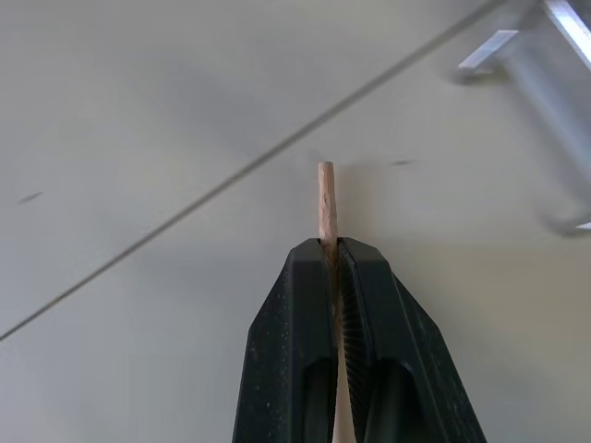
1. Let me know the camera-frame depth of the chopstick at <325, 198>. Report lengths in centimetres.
10.8
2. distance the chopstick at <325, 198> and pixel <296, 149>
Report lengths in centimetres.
2.2
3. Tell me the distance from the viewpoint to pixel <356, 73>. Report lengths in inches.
4.7
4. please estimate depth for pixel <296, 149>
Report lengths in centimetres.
11.9
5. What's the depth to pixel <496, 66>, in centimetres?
11.2
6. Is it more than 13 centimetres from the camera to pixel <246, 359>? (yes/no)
no
